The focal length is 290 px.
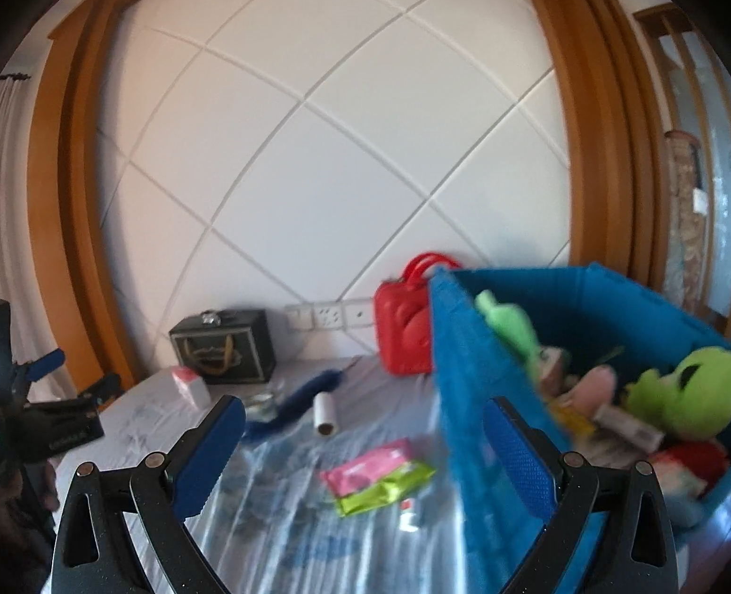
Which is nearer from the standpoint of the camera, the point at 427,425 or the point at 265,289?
the point at 427,425

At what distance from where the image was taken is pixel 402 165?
0.677 metres

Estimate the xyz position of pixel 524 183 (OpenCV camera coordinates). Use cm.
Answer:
(44.4, -32.3, 68.9)

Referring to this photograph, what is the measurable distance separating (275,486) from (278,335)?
0.462m

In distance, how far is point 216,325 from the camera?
68.1cm

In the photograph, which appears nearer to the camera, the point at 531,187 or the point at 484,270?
the point at 484,270

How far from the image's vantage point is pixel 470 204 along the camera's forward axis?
2.329 feet

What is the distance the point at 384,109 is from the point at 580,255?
0.653 m

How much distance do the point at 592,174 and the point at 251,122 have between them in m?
0.924

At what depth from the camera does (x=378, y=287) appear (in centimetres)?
77.1

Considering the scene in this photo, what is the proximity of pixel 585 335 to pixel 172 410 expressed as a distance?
104.2 centimetres

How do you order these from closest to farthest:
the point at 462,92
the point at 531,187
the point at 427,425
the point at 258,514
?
the point at 258,514
the point at 427,425
the point at 462,92
the point at 531,187

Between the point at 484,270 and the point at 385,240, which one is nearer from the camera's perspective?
the point at 484,270

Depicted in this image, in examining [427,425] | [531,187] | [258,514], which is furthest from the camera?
[531,187]

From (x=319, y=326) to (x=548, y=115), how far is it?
0.936 metres

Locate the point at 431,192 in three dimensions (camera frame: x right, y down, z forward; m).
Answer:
(0.167, -0.267, 0.701)

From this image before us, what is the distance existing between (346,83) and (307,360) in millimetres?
783

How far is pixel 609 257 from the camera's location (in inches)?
24.84

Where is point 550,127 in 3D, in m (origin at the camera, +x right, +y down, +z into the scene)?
(0.546, -0.511, 0.628)

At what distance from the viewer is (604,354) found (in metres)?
0.448

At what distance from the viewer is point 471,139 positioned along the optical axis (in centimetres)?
65.3

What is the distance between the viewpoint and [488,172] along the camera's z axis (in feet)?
2.236

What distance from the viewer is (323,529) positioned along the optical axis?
0.337m
